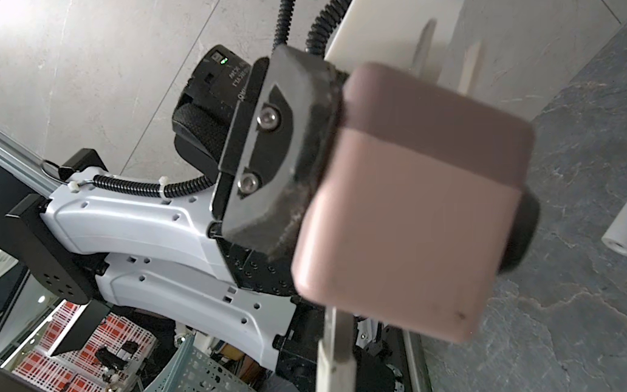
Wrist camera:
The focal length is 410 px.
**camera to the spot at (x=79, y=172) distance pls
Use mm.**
About 391 mm

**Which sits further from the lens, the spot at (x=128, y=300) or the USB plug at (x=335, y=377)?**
The spot at (x=128, y=300)

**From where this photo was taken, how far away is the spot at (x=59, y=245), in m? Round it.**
About 0.37 m

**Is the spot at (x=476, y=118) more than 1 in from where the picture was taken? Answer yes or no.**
Yes

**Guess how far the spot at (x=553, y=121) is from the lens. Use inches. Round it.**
About 19 in

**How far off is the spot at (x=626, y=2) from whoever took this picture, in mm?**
About 550 mm

